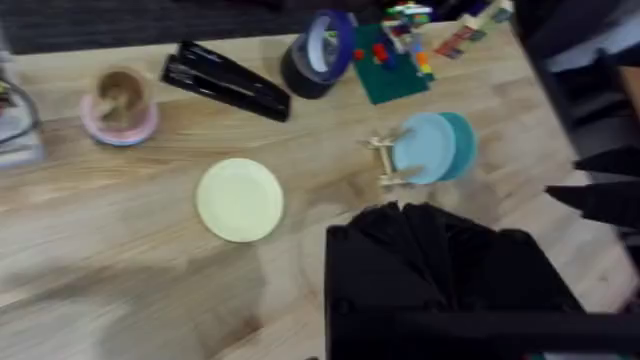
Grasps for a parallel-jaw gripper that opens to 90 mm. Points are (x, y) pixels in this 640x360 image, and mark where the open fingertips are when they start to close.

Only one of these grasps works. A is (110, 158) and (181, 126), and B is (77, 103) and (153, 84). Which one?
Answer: B

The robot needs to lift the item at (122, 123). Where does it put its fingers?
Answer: [[79, 96], [160, 104]]

